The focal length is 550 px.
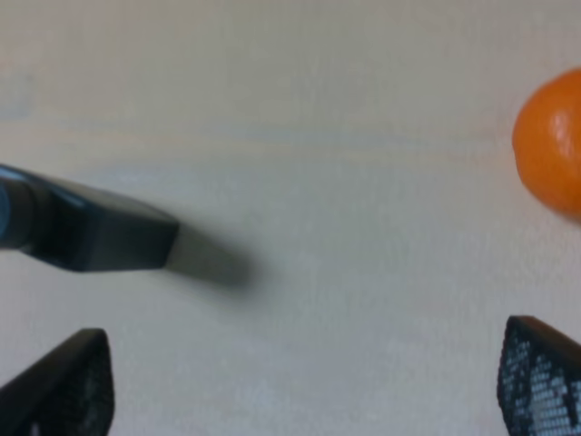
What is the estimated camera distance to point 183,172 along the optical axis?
36.1 cm

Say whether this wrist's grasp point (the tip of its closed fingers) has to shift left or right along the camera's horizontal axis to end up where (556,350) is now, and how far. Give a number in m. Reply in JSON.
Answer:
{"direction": "right", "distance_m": 0.045}

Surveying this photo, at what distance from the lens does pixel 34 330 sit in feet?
1.22

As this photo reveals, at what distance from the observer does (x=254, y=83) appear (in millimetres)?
357

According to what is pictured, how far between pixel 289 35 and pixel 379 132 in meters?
0.09

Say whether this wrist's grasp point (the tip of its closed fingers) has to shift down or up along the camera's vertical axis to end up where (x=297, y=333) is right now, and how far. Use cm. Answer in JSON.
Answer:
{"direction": "down", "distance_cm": 4.0}

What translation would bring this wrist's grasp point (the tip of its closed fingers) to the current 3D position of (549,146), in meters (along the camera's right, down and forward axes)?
(0.122, -0.065, 0.151)

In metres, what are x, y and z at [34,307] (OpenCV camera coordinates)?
(-0.173, 0.059, 0.373)

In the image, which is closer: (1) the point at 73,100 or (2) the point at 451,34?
(2) the point at 451,34

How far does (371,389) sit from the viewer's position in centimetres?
32.5

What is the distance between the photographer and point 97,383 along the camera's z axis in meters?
0.11

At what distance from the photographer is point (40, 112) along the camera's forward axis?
0.39 metres

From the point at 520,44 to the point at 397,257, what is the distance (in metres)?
0.14

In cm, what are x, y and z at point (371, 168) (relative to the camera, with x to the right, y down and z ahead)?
(4.8, -3.1, 33.7)

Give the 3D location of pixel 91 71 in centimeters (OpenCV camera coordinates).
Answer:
(-13.7, -10.1, 38.1)

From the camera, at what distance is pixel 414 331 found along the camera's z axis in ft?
1.06

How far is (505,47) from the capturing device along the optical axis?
32.8cm

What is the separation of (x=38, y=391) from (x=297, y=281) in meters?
0.25

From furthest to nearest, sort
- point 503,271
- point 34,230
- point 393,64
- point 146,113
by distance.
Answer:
1. point 146,113
2. point 393,64
3. point 503,271
4. point 34,230

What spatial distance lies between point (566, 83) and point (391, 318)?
0.15 meters

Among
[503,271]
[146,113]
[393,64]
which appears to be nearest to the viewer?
[503,271]

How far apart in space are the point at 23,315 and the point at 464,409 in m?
0.29

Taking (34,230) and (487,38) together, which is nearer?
(34,230)

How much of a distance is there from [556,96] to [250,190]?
0.18m

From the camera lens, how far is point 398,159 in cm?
33.4

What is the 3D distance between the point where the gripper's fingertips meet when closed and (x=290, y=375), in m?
0.23

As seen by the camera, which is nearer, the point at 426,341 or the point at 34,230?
the point at 34,230
